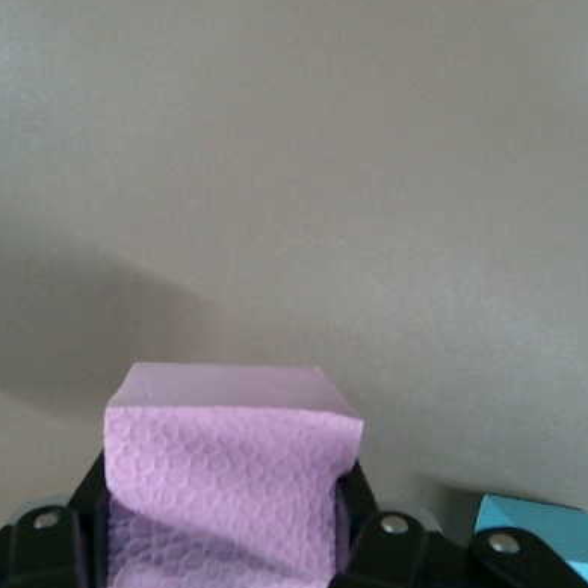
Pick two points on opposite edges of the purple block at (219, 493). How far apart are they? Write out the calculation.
True size ≈ 4.8 cm
Endpoints: (112, 491), (332, 497)
Size in the image = √((332 - 112)² + (497 - 491)²) = 220 px
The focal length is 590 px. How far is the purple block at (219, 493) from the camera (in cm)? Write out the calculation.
Distance from the camera = focal length · true size / size in the image = 590 · 4.8 / 220 = 12.9 cm
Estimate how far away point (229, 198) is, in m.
0.28
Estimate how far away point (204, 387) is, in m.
0.15
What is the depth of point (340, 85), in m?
0.28
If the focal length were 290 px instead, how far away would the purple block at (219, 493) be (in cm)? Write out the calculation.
Distance from the camera = focal length · true size / size in the image = 290 · 4.8 / 220 = 6.3 cm
